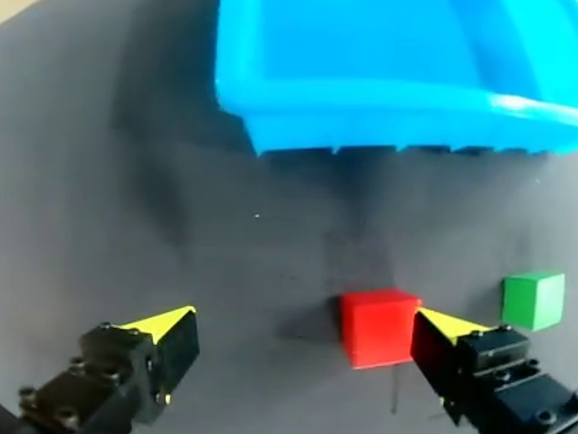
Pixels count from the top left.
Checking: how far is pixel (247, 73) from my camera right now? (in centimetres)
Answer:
Somewhere near 7.5 centimetres.
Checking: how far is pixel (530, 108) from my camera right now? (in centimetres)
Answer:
Somewhere near 7.5 centimetres.
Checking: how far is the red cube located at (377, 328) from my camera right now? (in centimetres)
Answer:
Somewhere near 11.4 centimetres.
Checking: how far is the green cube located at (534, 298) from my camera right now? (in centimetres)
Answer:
Somewhere near 11.7 centimetres.
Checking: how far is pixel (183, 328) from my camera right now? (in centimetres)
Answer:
Somewhere near 9.8 centimetres.
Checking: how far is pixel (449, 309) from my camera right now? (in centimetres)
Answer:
Somewhere near 14.1 centimetres.
